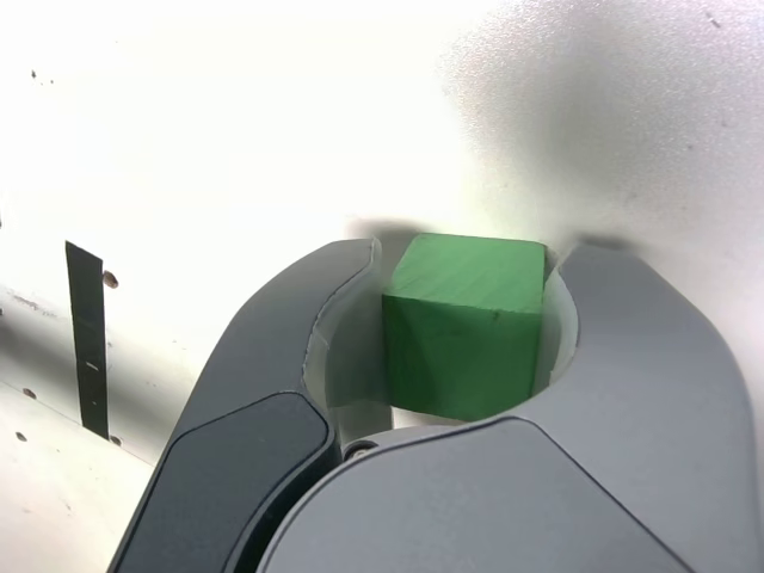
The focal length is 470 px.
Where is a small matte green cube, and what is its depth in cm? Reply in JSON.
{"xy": [462, 295], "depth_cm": 11.7}
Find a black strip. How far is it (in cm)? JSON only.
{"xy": [86, 267], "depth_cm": 21.5}
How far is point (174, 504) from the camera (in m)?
0.06
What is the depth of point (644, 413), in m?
0.06
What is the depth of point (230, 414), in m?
0.07
